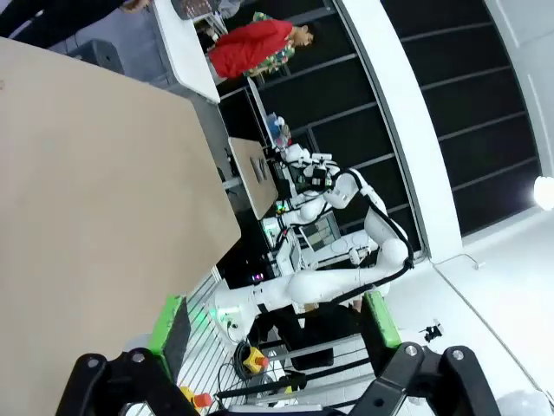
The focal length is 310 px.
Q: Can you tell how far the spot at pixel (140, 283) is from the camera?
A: 0.6 metres
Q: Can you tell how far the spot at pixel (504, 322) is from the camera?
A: 2.3 metres
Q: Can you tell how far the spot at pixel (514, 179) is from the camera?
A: 3.9 metres
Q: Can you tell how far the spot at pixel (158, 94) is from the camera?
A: 0.9 metres
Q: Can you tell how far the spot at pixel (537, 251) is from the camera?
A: 2.9 metres
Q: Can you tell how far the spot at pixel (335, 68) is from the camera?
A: 4.2 metres
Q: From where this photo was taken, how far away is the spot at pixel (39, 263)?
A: 0.3 metres
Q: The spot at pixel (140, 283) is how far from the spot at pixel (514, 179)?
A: 5.2 metres
